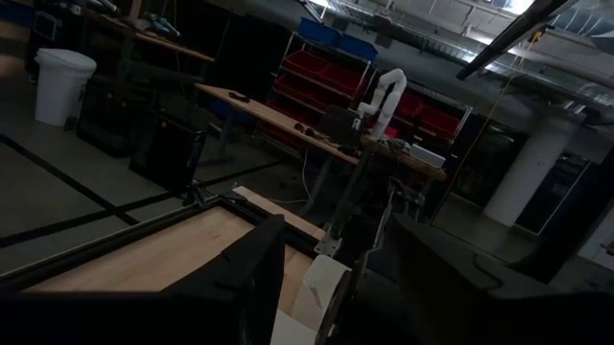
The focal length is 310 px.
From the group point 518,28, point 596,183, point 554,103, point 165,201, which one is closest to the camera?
point 596,183

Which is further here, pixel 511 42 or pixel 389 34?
pixel 389 34

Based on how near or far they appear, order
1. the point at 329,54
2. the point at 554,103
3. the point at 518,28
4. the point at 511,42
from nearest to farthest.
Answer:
the point at 518,28
the point at 511,42
the point at 329,54
the point at 554,103

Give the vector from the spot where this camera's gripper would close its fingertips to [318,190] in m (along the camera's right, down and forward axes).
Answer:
(0.080, 0.132, 3.084)

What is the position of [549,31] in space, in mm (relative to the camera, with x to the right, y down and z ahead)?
(2635, -1587, 3372)

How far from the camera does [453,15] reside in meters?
3.64

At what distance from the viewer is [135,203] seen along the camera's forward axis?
2158 millimetres

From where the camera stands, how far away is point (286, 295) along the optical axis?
0.61 m

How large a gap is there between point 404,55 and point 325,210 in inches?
109.90

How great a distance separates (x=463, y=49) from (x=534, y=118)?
148.1 centimetres

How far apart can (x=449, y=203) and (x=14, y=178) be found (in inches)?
201.71

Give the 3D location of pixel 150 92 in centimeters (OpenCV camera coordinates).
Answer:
(-170.0, -88.9, 329.9)

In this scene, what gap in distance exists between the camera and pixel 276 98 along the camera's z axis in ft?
13.51

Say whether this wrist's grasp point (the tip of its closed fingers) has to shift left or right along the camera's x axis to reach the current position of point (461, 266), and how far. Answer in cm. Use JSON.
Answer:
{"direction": "right", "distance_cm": 2.3}

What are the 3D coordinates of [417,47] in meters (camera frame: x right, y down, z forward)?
(1.585, -1.871, 4.508)

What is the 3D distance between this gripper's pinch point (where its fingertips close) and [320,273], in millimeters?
543

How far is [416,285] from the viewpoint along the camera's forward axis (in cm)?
8.3

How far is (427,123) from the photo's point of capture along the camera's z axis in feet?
13.16

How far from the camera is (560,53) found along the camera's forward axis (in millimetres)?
3455

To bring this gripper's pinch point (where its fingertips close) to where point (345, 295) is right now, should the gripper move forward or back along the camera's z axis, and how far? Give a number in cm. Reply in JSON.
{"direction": "forward", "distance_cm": 13.8}

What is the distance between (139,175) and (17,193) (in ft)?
2.64

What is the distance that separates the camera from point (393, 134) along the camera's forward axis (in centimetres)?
299.2

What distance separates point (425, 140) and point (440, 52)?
221.2 cm

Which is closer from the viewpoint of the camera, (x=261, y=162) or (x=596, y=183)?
(x=596, y=183)

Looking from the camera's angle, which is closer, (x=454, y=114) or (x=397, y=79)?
(x=397, y=79)

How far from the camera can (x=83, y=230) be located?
173.1 cm

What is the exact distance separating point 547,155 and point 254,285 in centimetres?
553.7
